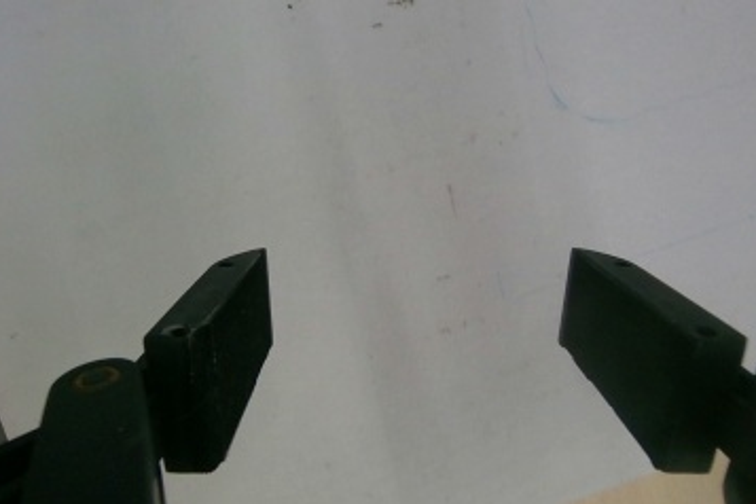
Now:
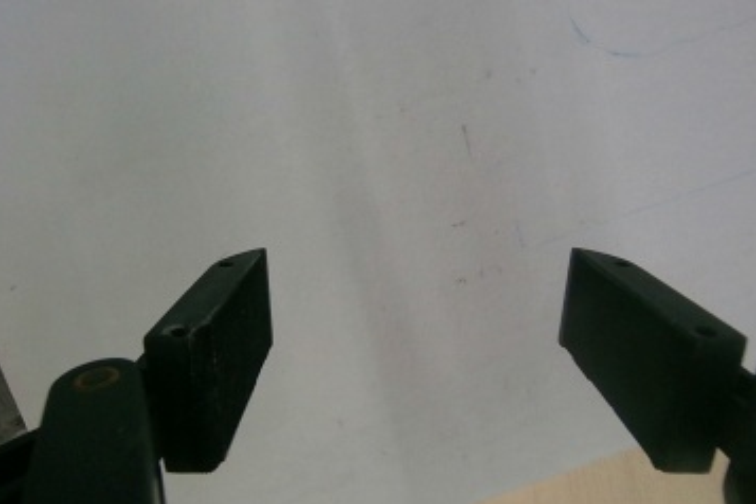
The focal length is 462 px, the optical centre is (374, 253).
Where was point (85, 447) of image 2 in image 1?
on the gripper
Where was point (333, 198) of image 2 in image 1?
[325, 251]
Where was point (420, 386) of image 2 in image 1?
[405, 431]
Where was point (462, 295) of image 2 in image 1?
[446, 344]
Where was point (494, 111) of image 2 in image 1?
[478, 171]
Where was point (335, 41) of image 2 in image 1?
[329, 105]
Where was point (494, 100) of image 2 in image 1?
[478, 161]
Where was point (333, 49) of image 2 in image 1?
[327, 113]
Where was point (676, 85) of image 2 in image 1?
[648, 149]
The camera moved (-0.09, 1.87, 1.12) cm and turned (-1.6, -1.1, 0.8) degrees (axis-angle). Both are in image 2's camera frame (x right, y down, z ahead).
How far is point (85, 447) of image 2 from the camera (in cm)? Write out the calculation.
Same point in image 1: it moves with the camera, so can't triangulate
Estimated depth: about 5.3 cm
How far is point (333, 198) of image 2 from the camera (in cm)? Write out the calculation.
Same point in image 1: (325, 251)
Lens distortion: small
Without the rotation = (325, 251) rotated by (1.6, 1.1, -0.8) degrees = (334, 239)
Parallax in y = 239 - 198 = 41 px
Pixels from centre = 239 - 253 = -14 px
Depth = (focal length * move down - pixels from centre * move ahead) / parallax = (462 * 1.87 - (-14) * 1.12) / 41 = (863.94 - (-15.68)) / 41 = 879.62 / 41 = 21.5 cm
